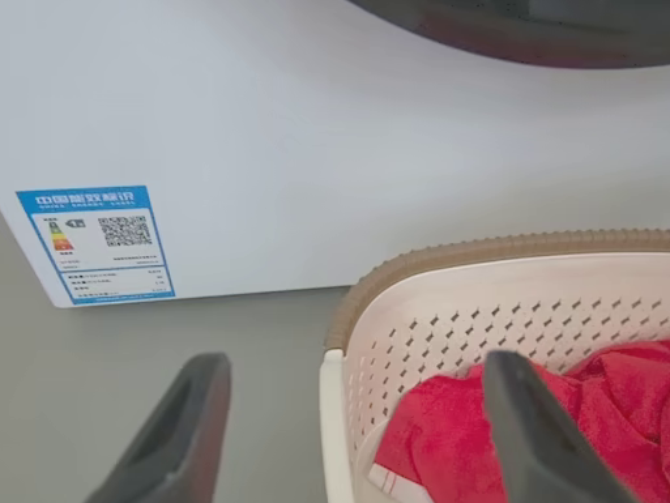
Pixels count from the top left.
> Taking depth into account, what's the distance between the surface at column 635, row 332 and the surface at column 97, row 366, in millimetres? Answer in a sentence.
The 3D distance between the surface at column 635, row 332 and the surface at column 97, row 366 comes to 373 millimeters.
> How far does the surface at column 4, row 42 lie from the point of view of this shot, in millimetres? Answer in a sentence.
The distance between the camera and the surface at column 4, row 42 comes out to 319 millimeters.
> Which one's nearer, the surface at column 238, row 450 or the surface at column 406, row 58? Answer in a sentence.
Depth-wise, of the surface at column 238, row 450 and the surface at column 406, row 58, the nearer is the surface at column 406, row 58.
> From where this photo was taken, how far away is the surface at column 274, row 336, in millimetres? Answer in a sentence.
Looking through the camera, the surface at column 274, row 336 is about 484 millimeters away.
